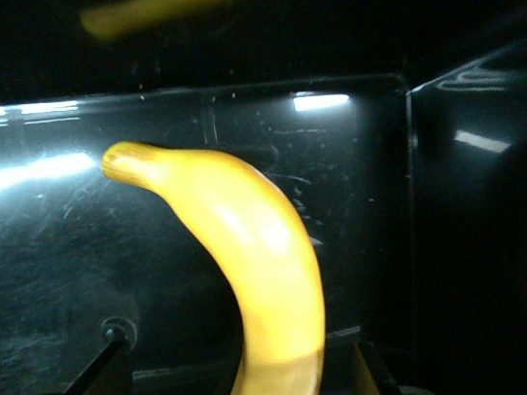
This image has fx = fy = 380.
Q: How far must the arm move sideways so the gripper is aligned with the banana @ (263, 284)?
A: Right: 9 mm
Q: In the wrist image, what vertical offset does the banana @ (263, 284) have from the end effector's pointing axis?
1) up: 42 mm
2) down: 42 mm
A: 1
